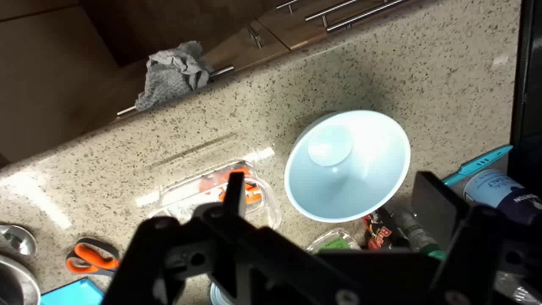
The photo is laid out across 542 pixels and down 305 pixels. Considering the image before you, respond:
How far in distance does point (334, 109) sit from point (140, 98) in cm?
30.5

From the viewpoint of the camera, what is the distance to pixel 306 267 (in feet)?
0.263

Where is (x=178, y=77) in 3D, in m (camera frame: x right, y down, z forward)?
(-0.148, -0.119, 0.489)

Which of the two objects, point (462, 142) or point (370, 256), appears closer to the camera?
point (370, 256)

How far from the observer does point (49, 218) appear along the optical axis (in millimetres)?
478

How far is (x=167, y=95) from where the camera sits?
489mm

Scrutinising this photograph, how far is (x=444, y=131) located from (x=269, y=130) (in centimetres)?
30.9

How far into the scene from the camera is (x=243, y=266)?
9.5cm

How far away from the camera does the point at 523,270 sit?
4.48 inches

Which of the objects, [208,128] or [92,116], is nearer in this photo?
[208,128]

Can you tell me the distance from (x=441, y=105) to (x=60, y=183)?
60.2cm

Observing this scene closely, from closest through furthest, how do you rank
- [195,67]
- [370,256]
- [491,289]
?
[491,289], [370,256], [195,67]

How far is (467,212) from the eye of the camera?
0.119m

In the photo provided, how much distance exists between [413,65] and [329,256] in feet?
1.475

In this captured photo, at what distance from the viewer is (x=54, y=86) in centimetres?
69.4

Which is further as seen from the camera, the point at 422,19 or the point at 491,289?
the point at 422,19

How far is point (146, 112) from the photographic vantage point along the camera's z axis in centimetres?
43.6

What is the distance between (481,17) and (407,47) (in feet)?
0.376

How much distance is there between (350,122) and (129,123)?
12.73 inches

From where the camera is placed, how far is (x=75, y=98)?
75.7 cm

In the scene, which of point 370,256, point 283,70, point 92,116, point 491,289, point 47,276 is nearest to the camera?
point 491,289

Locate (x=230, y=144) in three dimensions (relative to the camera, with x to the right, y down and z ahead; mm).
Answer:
(-65, -14, 473)

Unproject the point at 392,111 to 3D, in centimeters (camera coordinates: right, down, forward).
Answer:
(19.1, -6.7, 49.8)
